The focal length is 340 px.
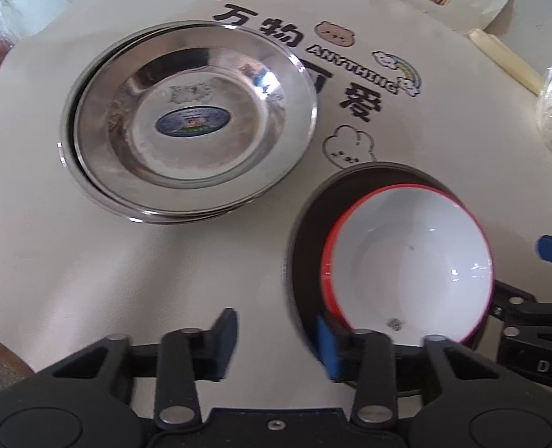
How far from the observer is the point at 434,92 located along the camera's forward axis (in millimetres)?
285

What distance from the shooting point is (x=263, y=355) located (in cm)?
18.8

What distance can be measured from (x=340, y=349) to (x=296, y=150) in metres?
0.125

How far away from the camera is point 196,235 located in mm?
204

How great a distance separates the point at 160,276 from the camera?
19.2 centimetres

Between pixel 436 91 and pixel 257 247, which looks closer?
pixel 257 247

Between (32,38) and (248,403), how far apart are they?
1.230 feet

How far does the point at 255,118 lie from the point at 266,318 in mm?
133

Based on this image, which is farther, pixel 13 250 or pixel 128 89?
pixel 128 89

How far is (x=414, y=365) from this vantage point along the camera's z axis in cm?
8.6

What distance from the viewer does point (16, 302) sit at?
0.170m

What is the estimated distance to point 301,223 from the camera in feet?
0.541

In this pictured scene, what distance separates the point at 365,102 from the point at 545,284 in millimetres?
238

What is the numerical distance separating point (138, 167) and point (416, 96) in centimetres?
24.5

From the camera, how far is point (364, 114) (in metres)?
0.258

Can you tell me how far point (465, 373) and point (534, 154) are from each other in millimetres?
341

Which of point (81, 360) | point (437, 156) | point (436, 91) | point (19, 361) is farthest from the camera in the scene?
point (436, 91)

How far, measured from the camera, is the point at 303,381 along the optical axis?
187 mm

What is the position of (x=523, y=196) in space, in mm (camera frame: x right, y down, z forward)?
(242, -30, 265)

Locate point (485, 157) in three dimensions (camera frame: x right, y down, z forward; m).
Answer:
(0.198, -0.065, 0.270)

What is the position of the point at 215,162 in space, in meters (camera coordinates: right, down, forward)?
(-0.039, -0.039, 0.212)

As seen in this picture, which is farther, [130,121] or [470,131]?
[470,131]

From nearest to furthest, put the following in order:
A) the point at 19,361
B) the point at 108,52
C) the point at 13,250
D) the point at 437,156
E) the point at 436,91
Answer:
the point at 19,361
the point at 13,250
the point at 108,52
the point at 437,156
the point at 436,91
